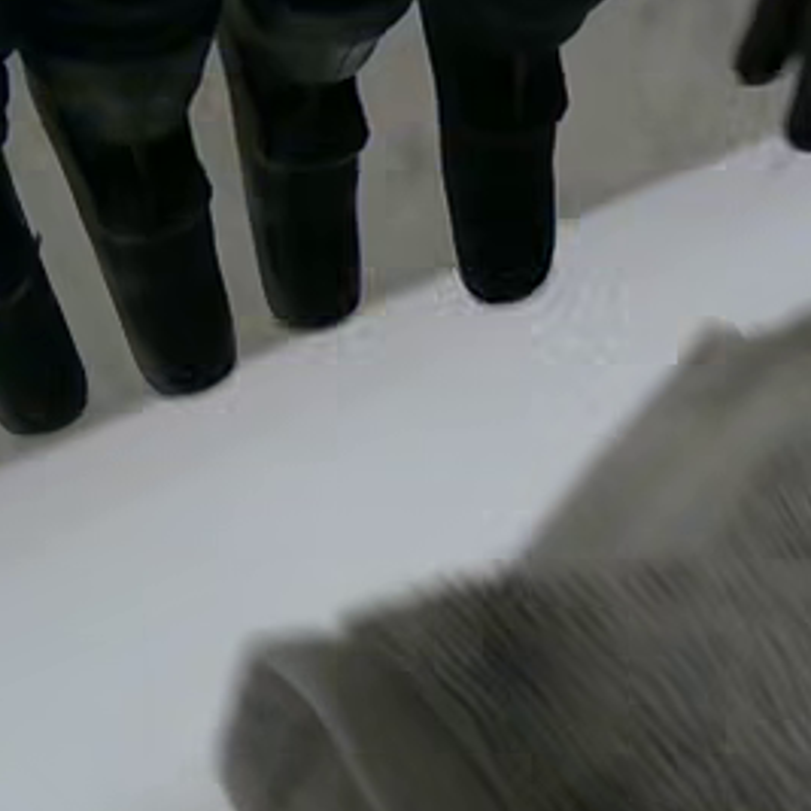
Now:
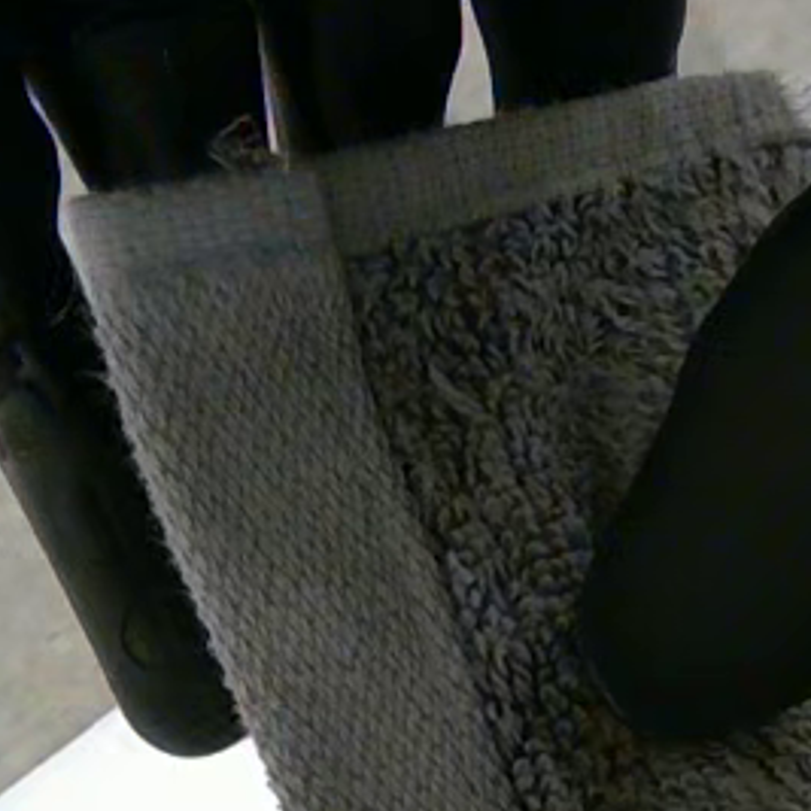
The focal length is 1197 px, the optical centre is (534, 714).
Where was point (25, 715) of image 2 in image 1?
out of view
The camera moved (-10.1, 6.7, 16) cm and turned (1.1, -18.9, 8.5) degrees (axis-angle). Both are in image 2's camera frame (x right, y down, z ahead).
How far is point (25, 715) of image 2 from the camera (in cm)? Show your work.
Same point in image 1: out of view, so can't triangulate
Depth ≈ 51.8 cm
